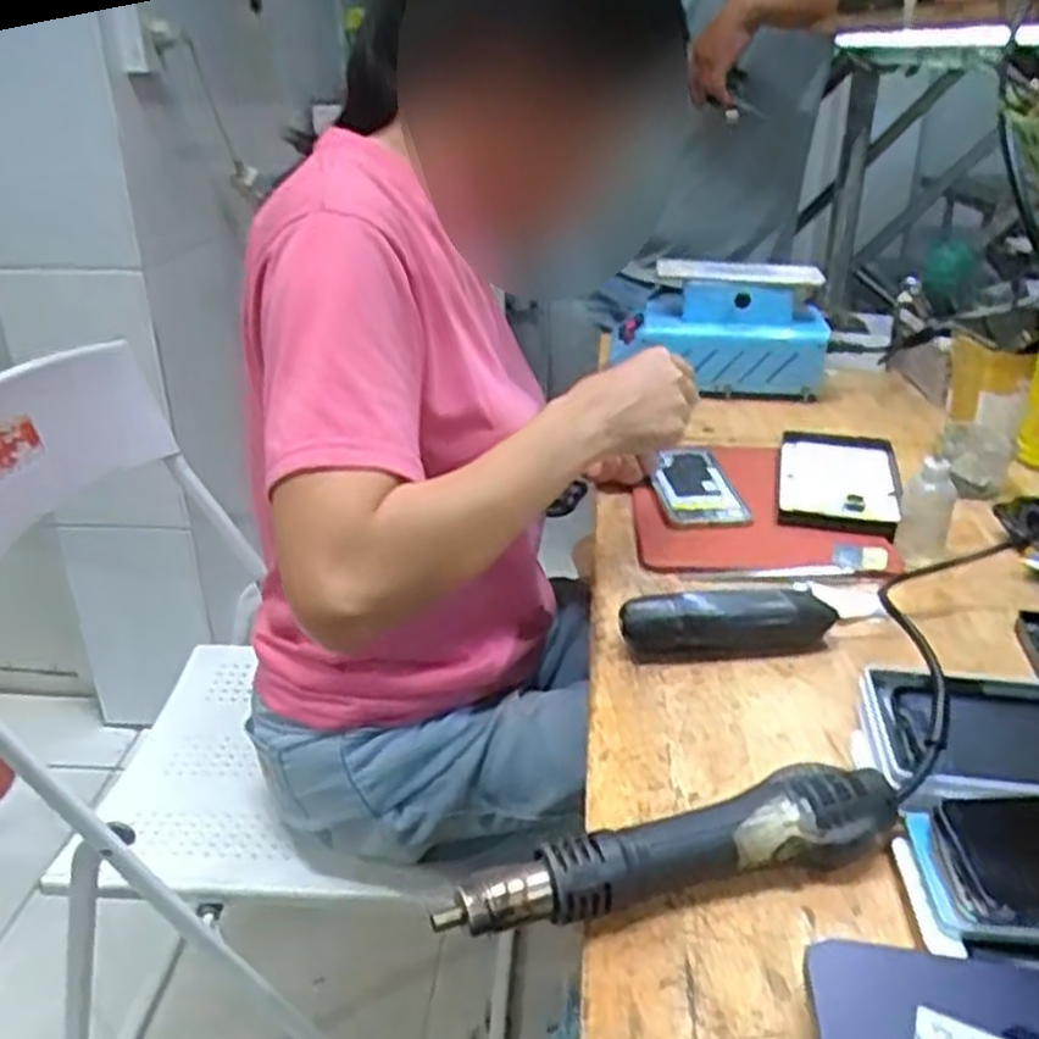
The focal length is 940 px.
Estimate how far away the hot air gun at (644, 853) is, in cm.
45.1
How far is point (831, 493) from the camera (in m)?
0.82
